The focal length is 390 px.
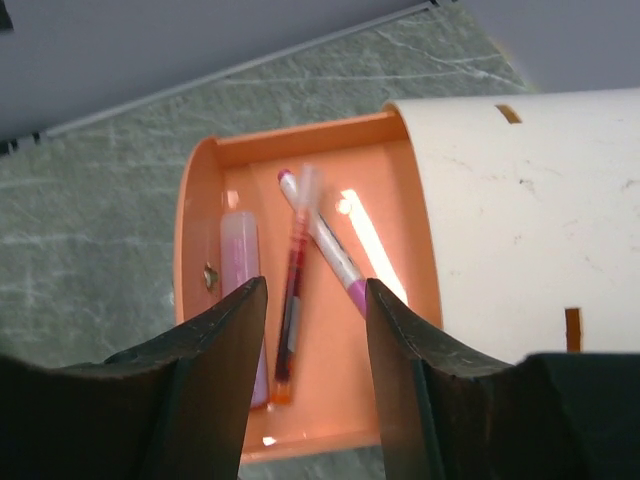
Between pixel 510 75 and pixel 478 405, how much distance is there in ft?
1.885

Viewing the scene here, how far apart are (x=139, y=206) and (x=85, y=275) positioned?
9.7 centimetres

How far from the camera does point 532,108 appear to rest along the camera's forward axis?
21.0 centimetres

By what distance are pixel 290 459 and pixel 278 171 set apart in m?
0.268

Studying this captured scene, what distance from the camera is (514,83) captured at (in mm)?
514

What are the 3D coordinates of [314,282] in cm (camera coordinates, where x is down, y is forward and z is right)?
(2.7, 24.2, -0.8)

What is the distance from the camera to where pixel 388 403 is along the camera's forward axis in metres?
0.095

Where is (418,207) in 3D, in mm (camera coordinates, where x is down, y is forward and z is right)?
(-20, 254, 59)

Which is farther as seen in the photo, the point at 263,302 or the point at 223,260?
the point at 223,260

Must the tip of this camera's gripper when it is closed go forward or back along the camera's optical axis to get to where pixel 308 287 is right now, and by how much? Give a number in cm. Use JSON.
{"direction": "forward", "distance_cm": 9.3}

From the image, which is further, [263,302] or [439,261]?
[439,261]

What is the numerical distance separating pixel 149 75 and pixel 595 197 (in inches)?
21.80

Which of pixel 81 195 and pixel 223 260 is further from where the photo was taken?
pixel 81 195

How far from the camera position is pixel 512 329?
0.164 m

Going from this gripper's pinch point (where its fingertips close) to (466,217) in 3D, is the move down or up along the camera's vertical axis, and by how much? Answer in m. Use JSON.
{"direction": "up", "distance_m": 0.027}

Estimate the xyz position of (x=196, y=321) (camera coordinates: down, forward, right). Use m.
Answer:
(0.021, 0.099, -0.033)

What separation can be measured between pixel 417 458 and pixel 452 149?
15.0 cm

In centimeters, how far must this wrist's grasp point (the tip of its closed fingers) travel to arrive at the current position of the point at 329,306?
9.0

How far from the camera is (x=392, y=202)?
25.7 cm

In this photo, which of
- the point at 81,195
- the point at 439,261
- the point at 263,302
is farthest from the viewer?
the point at 81,195

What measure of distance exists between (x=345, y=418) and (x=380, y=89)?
427 mm

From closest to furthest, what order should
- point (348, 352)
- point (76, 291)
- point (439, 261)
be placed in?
point (439, 261) < point (348, 352) < point (76, 291)

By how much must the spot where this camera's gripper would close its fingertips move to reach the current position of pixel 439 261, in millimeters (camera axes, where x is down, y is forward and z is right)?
(-8, 17, 53)

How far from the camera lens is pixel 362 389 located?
21.8 cm

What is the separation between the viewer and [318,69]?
534 millimetres

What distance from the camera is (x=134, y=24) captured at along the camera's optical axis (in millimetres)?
473

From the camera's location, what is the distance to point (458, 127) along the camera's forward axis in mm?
198
